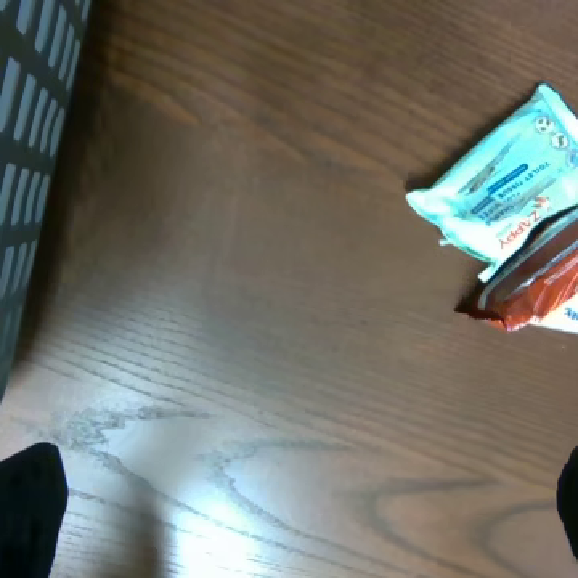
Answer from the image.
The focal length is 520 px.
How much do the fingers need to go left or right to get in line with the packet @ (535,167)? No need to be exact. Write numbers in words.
right: one hundred forty-eight millimetres
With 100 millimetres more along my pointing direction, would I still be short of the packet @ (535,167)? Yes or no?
yes
